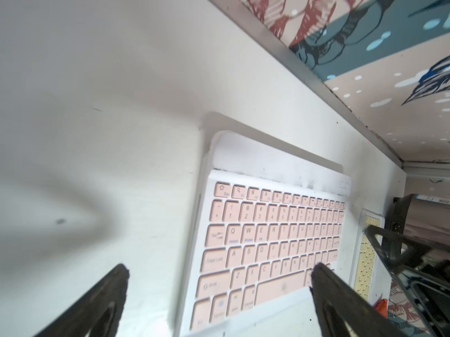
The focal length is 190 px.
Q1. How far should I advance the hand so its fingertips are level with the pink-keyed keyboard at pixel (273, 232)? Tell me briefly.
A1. Close to 69 millimetres.

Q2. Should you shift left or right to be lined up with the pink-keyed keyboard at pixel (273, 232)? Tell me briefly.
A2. It's right for the pink-keyed keyboard at pixel (273, 232).

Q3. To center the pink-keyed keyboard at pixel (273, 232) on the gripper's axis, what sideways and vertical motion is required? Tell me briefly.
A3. Move the gripper 51 millimetres right and 45 millimetres down.

